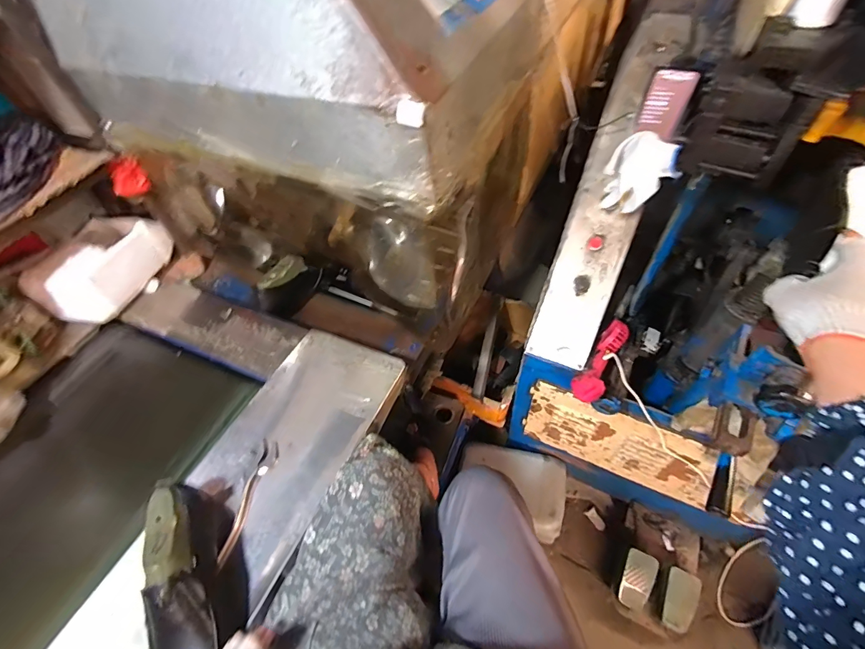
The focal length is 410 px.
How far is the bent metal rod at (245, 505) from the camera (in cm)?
63.4
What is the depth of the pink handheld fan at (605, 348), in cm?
87.8
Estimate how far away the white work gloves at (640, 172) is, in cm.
69.4
